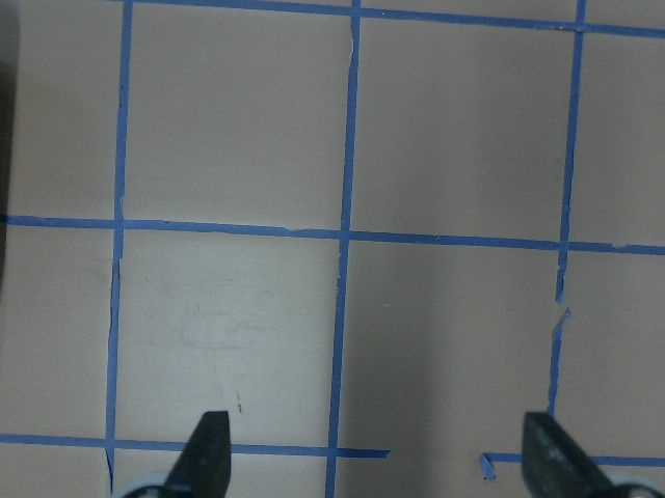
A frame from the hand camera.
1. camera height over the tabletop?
20.3 in.
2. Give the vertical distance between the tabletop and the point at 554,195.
0.0 in.
